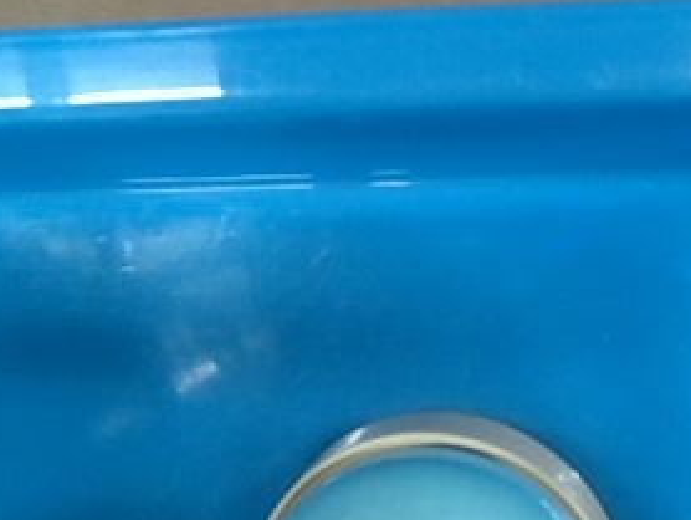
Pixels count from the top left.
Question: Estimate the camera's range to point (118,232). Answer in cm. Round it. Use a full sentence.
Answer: In camera coordinates, point (118,232) has a depth of 18 cm.

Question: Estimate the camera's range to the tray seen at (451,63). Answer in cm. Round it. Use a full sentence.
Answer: In camera coordinates, the tray seen at (451,63) has a depth of 13 cm.

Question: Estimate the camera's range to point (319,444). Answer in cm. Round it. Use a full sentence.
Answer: In camera coordinates, point (319,444) has a depth of 17 cm.

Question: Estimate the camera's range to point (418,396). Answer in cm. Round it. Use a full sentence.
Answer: In camera coordinates, point (418,396) has a depth of 17 cm.

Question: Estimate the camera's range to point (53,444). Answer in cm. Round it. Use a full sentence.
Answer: In camera coordinates, point (53,444) has a depth of 19 cm.

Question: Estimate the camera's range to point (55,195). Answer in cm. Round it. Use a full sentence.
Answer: In camera coordinates, point (55,195) has a depth of 18 cm.

